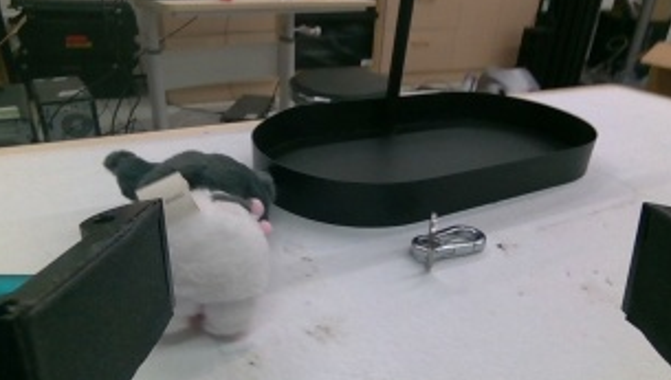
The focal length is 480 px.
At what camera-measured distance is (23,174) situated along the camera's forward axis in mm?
330

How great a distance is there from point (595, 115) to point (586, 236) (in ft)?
1.000

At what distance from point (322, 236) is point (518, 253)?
11.3cm

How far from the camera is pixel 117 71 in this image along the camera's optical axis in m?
2.569

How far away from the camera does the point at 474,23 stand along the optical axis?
324.3cm

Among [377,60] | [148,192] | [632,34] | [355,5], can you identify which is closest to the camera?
[148,192]

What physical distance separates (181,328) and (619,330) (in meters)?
0.199

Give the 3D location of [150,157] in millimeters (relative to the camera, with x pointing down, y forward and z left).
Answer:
(-25, 366, 140)

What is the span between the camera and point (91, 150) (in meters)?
0.371

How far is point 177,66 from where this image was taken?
1849 mm

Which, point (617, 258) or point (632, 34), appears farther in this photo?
point (632, 34)

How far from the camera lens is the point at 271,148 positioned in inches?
14.79

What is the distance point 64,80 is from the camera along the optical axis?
66.71 inches

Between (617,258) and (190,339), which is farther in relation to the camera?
(617,258)

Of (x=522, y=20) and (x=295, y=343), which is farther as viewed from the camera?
(x=522, y=20)

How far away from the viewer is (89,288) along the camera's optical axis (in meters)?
0.068

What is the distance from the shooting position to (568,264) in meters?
0.265

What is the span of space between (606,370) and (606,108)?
0.463 meters

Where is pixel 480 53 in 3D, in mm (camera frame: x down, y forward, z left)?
(-974, 3382, -1041)

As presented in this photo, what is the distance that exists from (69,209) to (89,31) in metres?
2.529

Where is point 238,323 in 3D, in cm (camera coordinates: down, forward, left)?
(5.5, 19.7, 3.9)

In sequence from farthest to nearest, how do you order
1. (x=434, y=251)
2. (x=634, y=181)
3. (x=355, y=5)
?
(x=355, y=5), (x=634, y=181), (x=434, y=251)

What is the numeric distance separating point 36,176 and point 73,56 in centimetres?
250.0
